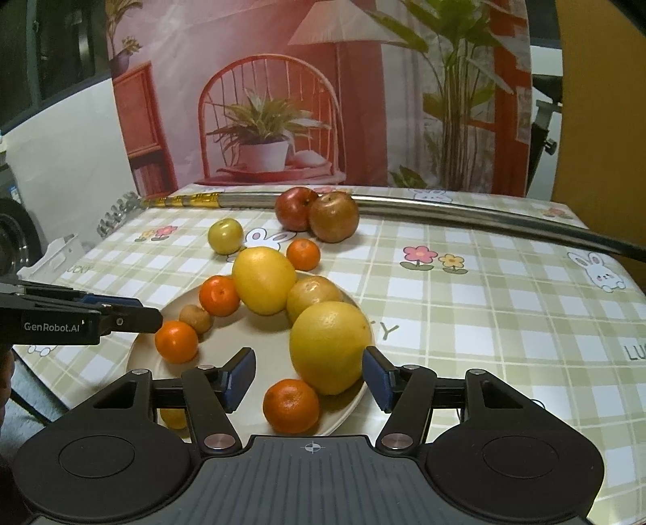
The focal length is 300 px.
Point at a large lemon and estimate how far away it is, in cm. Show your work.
Position in the image: (263, 276)
Endpoints: (249, 309), (274, 249)
Size in pixels = √((274 - 249)² + (309 - 249)²) = 65 px
True size ≈ 5.6 cm
Distance from the camera = focal length · true size / size in pixels = 300 · 5.6 / 65 = 25.8 cm
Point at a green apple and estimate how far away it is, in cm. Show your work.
Position in the image: (225, 234)
Endpoints: (225, 218), (225, 255)
Size in pixels = 255 - 218 = 37 px
True size ≈ 4.7 cm
Distance from the camera = focal length · true size / size in pixels = 300 · 4.7 / 37 = 38.1 cm
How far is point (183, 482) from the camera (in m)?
0.04
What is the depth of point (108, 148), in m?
1.08
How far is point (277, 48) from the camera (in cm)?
57.9
